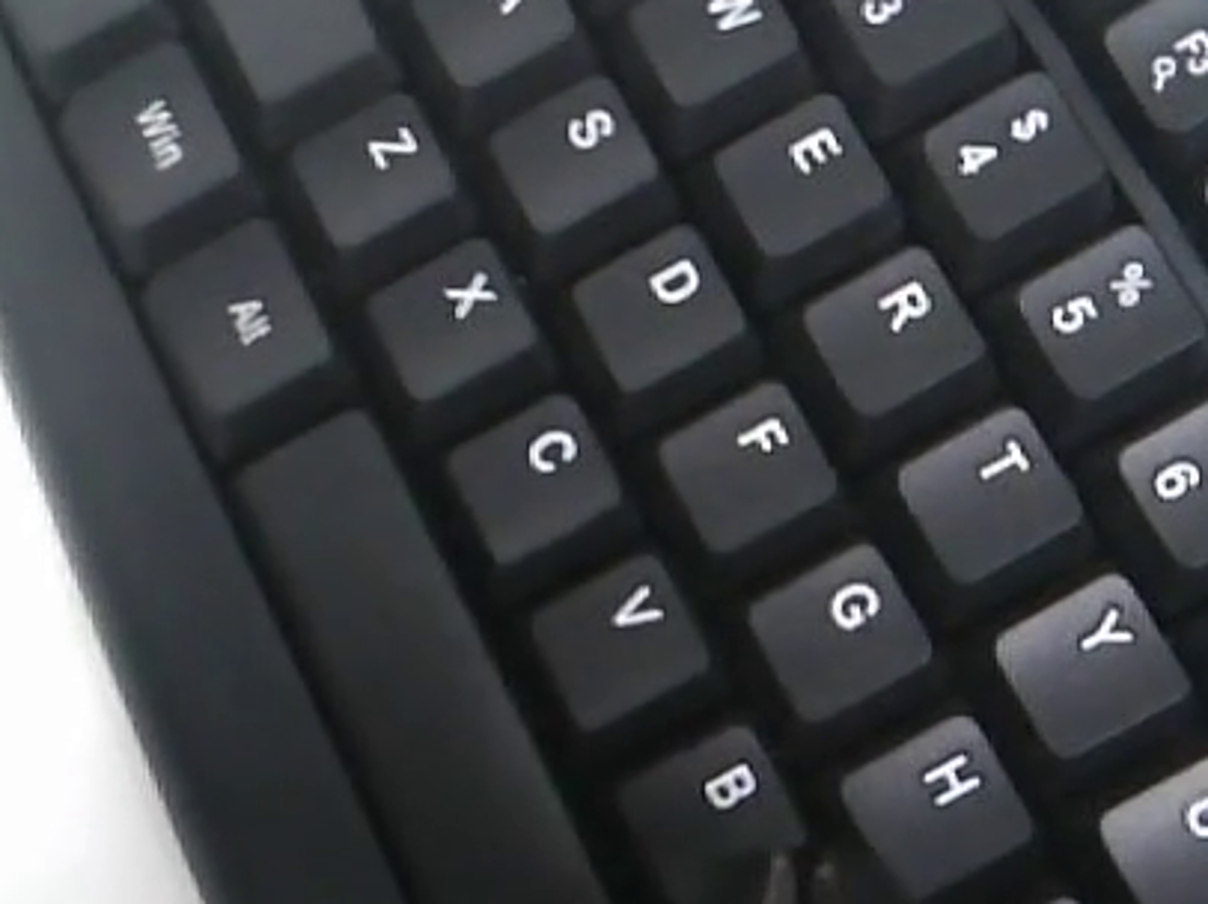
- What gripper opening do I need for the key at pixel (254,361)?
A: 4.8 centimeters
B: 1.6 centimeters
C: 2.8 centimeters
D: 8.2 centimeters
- B
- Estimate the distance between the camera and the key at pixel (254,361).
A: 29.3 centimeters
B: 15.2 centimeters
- B
